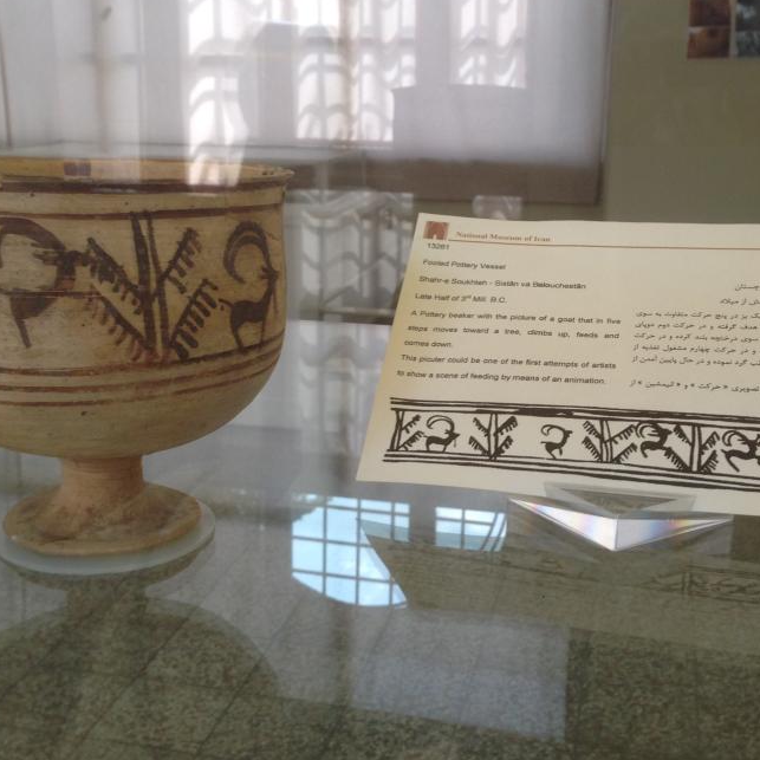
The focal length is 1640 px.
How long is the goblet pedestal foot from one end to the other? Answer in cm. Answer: 8.1 cm
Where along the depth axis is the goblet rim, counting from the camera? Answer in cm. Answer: 67.6 cm
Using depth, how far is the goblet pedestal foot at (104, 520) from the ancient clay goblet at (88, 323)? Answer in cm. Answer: 10.1 cm
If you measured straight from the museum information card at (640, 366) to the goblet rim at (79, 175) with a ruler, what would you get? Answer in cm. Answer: 24.1 cm
